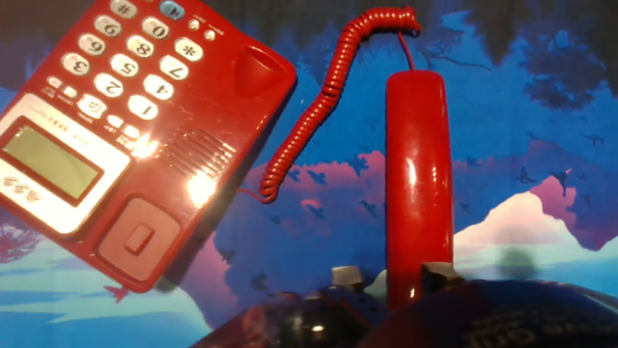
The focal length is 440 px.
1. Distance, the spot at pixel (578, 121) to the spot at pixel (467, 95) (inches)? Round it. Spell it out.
Four inches
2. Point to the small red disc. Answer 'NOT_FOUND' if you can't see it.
NOT_FOUND
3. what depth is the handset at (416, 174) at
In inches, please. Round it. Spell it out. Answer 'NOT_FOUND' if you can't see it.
Thirteen inches
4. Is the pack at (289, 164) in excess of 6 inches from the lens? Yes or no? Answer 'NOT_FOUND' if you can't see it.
NOT_FOUND
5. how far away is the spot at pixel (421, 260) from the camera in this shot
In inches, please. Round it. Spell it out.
Thirteen inches
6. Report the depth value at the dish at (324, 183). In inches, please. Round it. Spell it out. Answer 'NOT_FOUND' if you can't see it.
NOT_FOUND
